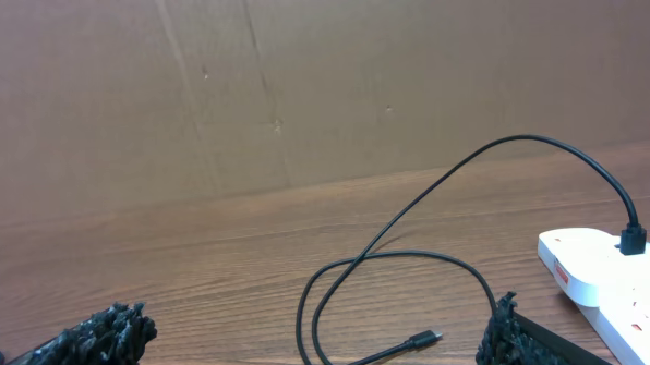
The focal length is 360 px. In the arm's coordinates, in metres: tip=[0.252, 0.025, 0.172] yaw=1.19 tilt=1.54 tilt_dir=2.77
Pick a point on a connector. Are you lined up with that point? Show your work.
Connector: pixel (633, 235)
Going straight down, the gripper lands: below the image
Error right in the image: about 0.213 m
Error up in the image: about 0.150 m
Image right, in the arm's axes = (cos(yaw), sin(yaw)) = (cos(1.19), sin(1.19)) = (0.372, 0.928)
Image up, in the arm's axes = (-sin(yaw), cos(yaw)) = (-0.928, 0.372)
Move = error right * image right + error up * image up = 0.213 * (0.372, 0.928) + 0.150 * (-0.928, 0.372) = (-0.060, 0.253) m
New position = tip + move = (0.252, 0.025) + (-0.060, 0.253) = (0.192, 0.278) m
Length of the move = sqrt((-0.060)^2 + 0.253^2) = 0.260 m
Lined up (within 0.02 m)? 0.260 >= 0.02, so no
